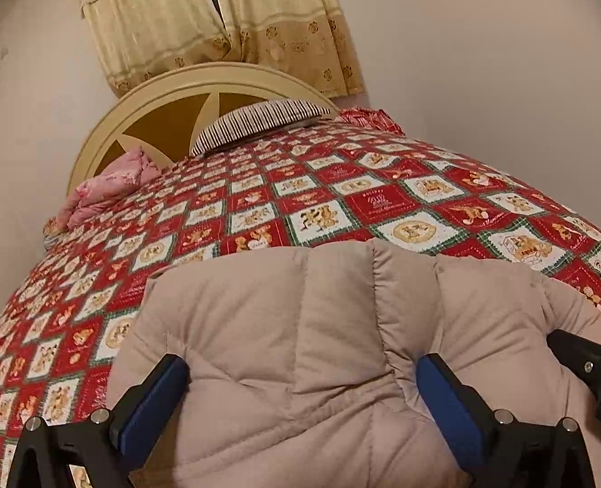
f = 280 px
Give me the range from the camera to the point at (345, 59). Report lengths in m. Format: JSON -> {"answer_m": 1.40}
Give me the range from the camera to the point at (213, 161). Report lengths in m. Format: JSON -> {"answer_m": 1.08}
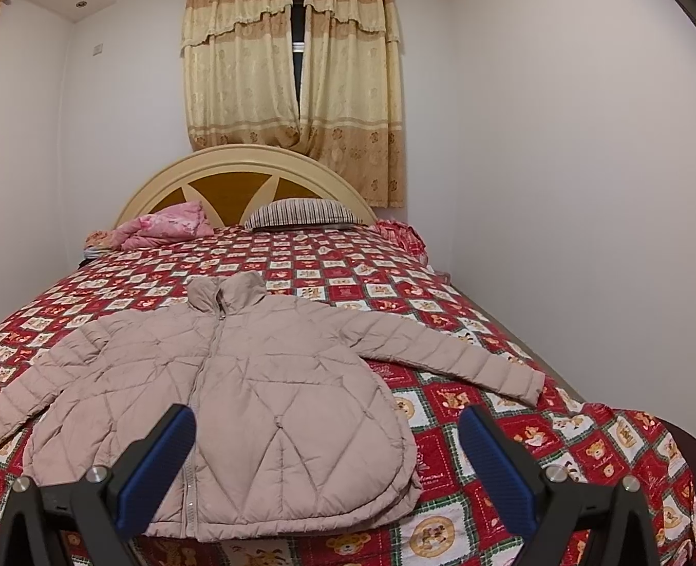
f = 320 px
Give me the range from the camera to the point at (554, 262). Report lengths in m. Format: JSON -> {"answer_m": 1.26}
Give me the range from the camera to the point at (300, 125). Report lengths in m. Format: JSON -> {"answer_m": 1.83}
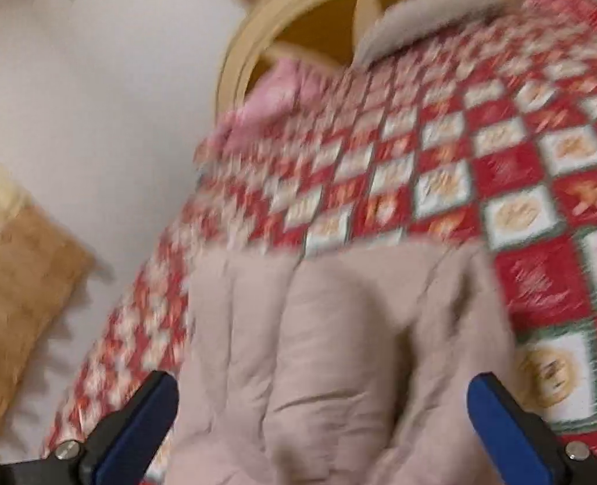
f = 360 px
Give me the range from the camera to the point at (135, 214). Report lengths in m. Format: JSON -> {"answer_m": 2.16}
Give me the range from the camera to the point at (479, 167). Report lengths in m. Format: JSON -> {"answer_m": 0.43}
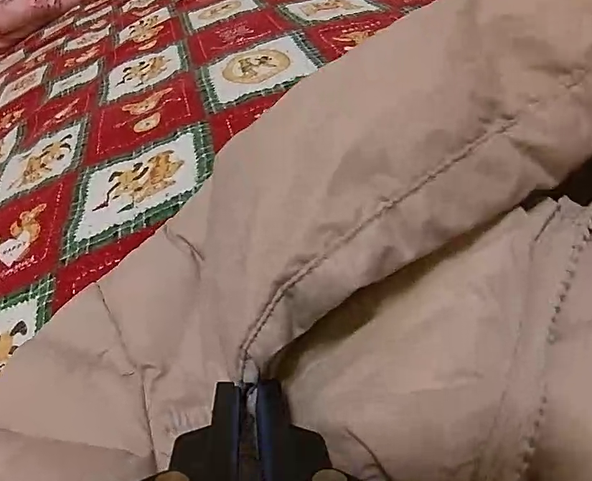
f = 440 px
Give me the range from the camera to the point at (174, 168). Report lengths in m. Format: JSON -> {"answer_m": 0.24}
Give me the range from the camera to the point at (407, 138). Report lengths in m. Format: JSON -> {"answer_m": 0.11}
